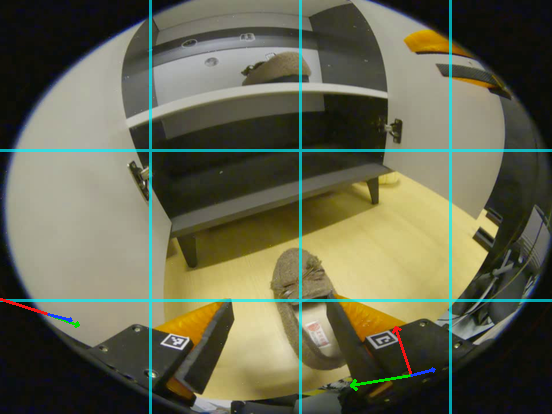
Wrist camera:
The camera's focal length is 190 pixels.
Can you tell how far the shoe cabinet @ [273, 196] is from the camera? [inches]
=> 12.0
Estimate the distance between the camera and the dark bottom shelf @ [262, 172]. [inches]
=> 15.1
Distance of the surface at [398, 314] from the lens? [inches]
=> 7.4
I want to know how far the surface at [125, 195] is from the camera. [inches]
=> 5.9
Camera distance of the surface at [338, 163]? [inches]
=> 15.1
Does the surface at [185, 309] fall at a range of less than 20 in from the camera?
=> yep
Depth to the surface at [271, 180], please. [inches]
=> 13.8
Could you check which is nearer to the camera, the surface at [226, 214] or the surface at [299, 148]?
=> surface at [226, 214]
